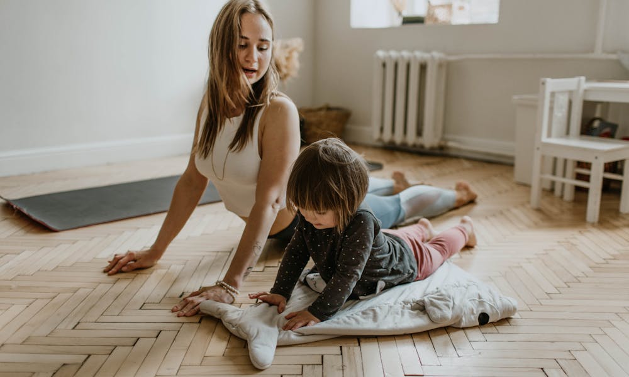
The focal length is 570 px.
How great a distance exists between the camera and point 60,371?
132 cm

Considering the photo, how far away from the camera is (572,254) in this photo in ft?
6.97

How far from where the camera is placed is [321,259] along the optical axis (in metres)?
1.56

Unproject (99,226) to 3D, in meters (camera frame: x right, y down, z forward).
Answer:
(-0.94, 0.17, 2.46)

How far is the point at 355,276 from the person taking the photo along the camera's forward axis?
1.47 metres

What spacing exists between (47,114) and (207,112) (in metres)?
2.15

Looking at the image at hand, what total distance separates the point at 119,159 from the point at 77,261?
1.94 m

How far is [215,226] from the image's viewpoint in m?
2.49

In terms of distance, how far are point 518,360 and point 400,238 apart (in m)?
0.51

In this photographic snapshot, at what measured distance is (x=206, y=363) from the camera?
137 cm

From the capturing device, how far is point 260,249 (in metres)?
1.69

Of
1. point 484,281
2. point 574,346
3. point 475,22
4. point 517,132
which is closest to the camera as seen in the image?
point 574,346

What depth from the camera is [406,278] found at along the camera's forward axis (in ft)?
5.63

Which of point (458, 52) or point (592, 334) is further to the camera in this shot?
point (458, 52)

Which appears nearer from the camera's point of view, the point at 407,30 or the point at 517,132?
the point at 517,132

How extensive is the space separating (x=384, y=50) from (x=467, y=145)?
99 centimetres

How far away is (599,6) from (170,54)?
109 inches

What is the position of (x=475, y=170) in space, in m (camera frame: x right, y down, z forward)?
(1.04, -0.12, 3.65)

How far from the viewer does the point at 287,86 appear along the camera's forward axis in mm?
4746

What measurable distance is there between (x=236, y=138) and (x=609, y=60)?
240 cm

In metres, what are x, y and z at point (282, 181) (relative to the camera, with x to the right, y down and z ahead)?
(-0.10, -0.02, 1.72)

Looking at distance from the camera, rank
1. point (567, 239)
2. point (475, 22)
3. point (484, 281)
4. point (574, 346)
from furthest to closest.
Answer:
point (475, 22)
point (567, 239)
point (484, 281)
point (574, 346)

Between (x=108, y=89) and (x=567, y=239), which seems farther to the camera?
(x=108, y=89)
